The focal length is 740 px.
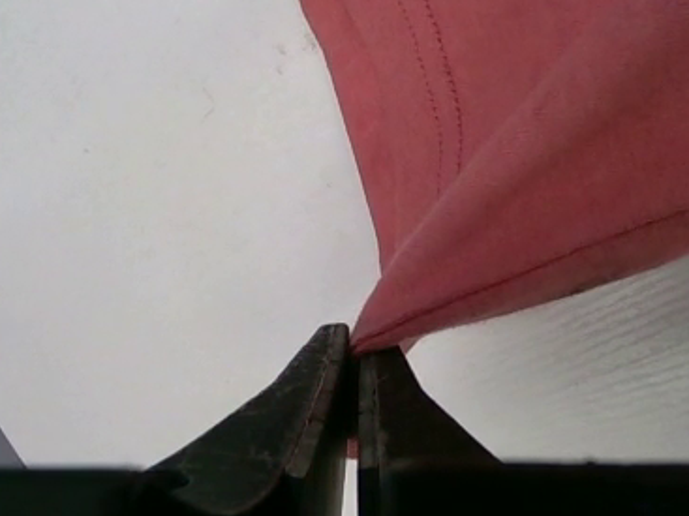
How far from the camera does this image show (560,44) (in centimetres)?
16.3

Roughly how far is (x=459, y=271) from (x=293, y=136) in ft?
0.277

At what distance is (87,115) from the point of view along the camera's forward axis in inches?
9.87

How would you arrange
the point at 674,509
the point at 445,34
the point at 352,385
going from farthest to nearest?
the point at 445,34
the point at 352,385
the point at 674,509

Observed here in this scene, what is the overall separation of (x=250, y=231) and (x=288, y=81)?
0.050 meters

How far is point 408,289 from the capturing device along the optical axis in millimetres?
146

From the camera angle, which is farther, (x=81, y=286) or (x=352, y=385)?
(x=81, y=286)

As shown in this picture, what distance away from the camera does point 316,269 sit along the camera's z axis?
226 mm

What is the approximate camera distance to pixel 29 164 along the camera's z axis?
0.272 m

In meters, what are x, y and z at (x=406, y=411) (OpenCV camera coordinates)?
(0.008, 0.020, 0.097)

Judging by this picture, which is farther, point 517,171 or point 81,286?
point 81,286

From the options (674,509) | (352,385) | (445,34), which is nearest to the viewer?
(674,509)

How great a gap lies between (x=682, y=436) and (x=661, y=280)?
0.044 m

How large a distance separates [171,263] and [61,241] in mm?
53

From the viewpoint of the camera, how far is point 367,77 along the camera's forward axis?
19.3cm

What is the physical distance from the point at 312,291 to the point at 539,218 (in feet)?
0.312

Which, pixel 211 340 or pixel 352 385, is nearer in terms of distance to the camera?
pixel 352 385

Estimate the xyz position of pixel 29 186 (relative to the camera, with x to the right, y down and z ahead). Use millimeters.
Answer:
(-116, -26, 276)

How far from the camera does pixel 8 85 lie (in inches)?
10.40

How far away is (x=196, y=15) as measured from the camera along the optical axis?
8.54 inches

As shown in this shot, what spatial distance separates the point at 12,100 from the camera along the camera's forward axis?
0.871 ft

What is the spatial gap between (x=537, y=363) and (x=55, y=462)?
0.754 ft

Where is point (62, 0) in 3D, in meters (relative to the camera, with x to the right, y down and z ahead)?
(-0.090, -0.083, 0.240)
